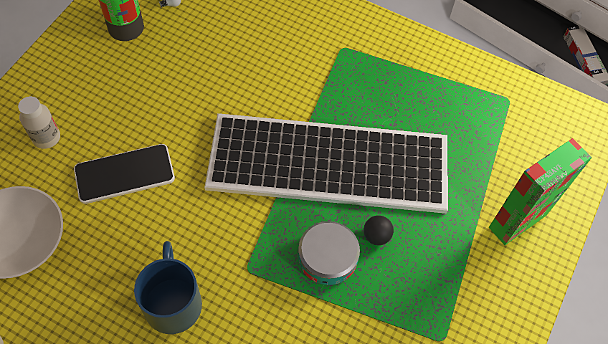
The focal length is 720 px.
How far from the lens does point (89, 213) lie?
3.424 feet

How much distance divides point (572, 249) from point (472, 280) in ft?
0.524

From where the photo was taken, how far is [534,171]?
2.953ft

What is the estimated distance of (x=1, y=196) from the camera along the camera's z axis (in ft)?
3.373

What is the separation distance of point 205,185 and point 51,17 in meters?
1.334

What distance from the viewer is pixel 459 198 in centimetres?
107.4

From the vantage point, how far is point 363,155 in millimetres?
1083

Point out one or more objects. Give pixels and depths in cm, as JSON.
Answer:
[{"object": "bottle", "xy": [38, 122], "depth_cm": 103.8}, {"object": "mug", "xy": [168, 294], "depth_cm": 98.6}, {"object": "keyboard", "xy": [329, 163], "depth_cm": 107.8}, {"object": "box", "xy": [539, 190], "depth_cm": 89.6}]

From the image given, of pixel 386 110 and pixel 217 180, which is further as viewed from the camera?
pixel 386 110

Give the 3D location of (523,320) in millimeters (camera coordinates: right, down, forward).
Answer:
(303, 205, 989)

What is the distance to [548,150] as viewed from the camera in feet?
3.682

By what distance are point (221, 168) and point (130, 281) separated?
0.683ft

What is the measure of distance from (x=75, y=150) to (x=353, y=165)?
424 mm

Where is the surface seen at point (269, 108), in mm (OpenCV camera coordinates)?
(-55, -101, 1141)

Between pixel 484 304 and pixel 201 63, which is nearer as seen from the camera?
pixel 484 304

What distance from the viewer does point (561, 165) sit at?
90.5 centimetres

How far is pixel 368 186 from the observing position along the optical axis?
105.8 centimetres

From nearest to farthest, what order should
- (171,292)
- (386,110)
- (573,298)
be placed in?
(171,292)
(386,110)
(573,298)
